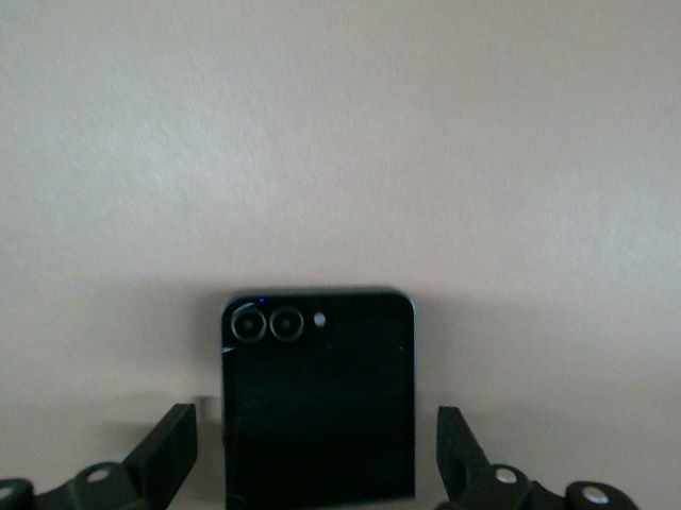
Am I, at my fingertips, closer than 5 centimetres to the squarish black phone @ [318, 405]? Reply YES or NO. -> YES
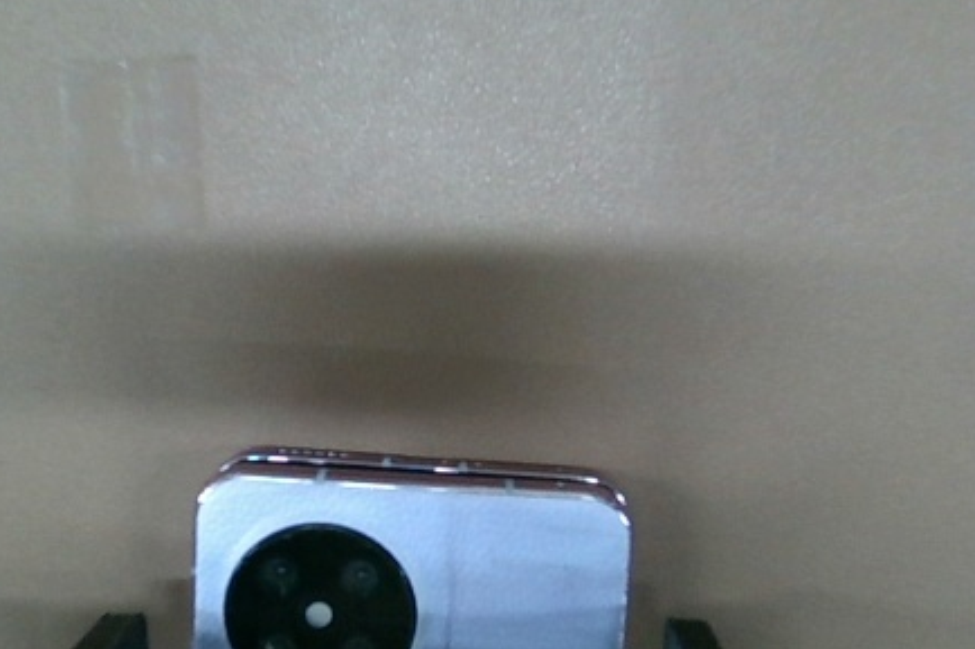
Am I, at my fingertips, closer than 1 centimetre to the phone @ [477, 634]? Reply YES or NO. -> NO
